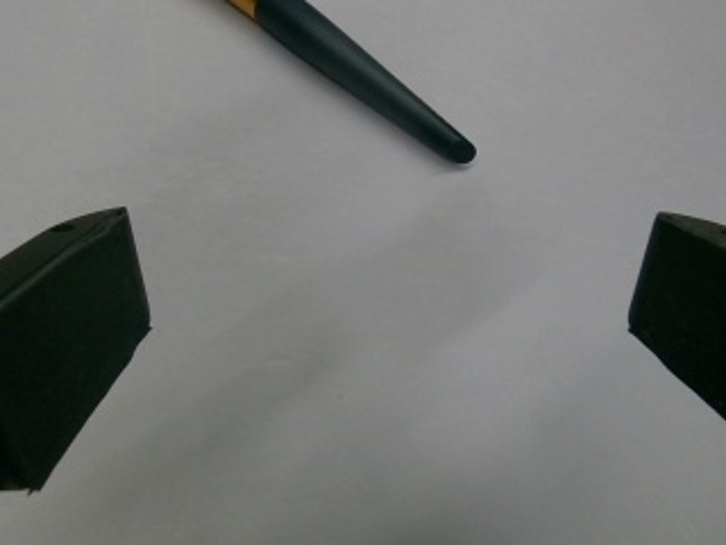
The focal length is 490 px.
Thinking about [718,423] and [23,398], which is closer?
[23,398]

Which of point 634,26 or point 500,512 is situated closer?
point 500,512

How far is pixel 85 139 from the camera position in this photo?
0.168 metres

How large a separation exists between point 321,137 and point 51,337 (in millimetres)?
130

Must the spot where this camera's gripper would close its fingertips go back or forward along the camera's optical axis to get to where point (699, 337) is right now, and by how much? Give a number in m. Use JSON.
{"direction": "back", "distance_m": 0.030}

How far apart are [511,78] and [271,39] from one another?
0.097 metres

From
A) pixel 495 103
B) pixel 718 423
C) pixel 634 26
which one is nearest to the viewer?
pixel 718 423

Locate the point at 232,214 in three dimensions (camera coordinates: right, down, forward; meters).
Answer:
(-0.043, -0.019, 0.164)

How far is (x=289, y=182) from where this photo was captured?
17.1cm

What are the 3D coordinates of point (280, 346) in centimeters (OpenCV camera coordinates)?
(-2.5, 2.3, 15.1)

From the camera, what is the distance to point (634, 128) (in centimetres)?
19.6

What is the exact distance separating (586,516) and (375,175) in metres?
0.126

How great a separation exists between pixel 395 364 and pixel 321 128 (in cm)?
8.9

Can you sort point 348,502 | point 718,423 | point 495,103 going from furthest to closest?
point 495,103 > point 718,423 > point 348,502

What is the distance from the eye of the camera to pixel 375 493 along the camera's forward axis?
140 millimetres

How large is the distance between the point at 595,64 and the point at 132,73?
7.25 inches

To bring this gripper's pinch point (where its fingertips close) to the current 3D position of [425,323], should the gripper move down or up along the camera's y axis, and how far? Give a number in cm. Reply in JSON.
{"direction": "down", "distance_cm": 2.1}

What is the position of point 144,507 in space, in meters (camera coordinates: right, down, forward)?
(-0.059, 0.064, 0.132)

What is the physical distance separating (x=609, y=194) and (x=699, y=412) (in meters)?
0.081

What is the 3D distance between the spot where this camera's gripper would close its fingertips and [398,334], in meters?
0.055

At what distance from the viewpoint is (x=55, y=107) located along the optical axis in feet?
0.559

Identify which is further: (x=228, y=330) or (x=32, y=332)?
(x=228, y=330)

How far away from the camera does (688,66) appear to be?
211 mm

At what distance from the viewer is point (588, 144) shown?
0.191m

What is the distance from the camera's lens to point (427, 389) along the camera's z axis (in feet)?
0.497

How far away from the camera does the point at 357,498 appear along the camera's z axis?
0.139m

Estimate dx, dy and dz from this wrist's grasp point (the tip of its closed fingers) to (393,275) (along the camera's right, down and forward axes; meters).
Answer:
(0.006, 0.006, 0.055)
